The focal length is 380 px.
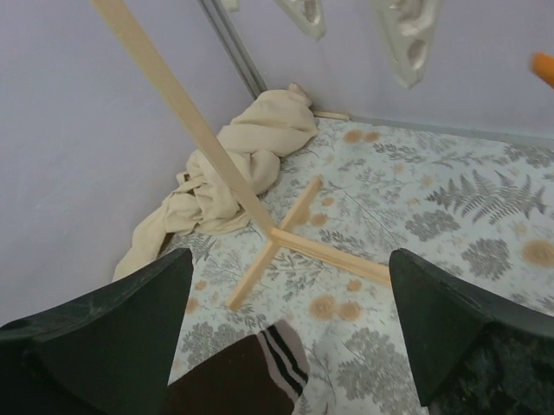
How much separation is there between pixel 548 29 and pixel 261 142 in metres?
0.473

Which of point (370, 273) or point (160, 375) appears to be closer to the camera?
point (160, 375)

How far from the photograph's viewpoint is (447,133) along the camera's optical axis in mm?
632

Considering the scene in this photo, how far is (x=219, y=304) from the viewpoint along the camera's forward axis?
61.2 cm

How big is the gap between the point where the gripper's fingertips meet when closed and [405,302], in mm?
46

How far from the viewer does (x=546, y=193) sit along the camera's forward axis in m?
0.493

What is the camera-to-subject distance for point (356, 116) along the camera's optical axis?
2.505 feet

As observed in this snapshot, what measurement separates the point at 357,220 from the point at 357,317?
16.4 centimetres

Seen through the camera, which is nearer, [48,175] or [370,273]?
[370,273]

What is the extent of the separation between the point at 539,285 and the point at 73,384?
0.504 m

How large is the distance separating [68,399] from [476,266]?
0.502 m

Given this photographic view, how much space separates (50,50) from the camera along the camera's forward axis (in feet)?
1.919

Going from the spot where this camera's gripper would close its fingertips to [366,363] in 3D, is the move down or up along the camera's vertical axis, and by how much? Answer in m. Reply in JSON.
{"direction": "down", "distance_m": 0.174}

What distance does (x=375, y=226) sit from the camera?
57.7cm

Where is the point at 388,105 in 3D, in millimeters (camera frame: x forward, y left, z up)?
(697, -210, 193)

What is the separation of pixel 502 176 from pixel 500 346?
21.85 inches

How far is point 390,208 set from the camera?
0.586 m

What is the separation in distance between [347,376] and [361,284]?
0.126 metres

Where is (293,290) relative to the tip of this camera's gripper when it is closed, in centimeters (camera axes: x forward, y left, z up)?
(42.1, -2.1, -10.6)

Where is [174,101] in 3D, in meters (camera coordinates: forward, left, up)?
(0.427, 0.115, 0.119)

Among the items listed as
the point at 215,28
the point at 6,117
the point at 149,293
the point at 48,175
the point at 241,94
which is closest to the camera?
the point at 149,293

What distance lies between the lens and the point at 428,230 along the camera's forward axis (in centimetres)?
53.4

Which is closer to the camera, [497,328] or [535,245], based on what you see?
[497,328]

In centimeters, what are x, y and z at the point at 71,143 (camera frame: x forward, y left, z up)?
(64.0, 34.4, 10.7)

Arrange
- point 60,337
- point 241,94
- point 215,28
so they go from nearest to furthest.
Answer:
point 60,337 → point 215,28 → point 241,94

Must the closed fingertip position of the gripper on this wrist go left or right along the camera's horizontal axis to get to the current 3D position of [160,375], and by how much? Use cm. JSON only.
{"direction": "left", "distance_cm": 4.2}

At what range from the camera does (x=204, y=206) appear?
2.299 feet
